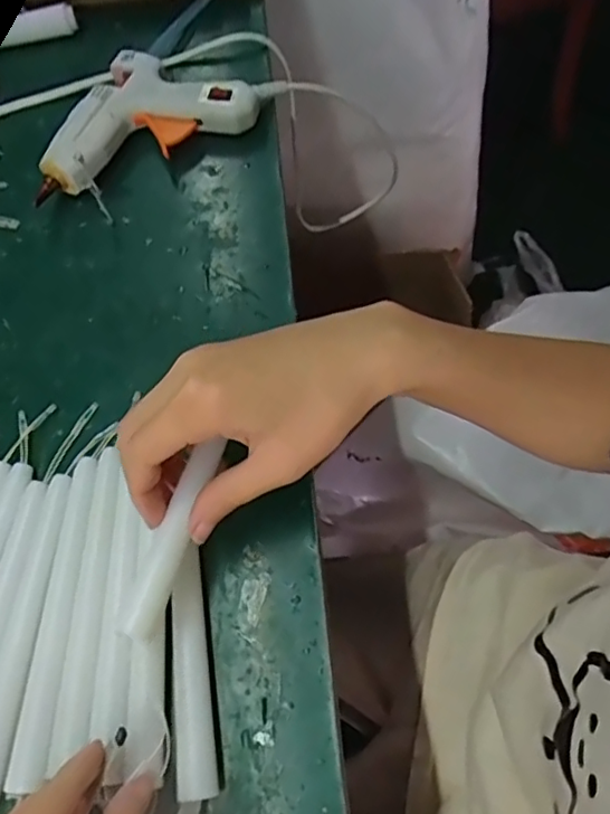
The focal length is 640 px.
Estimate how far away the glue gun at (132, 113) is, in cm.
41.3
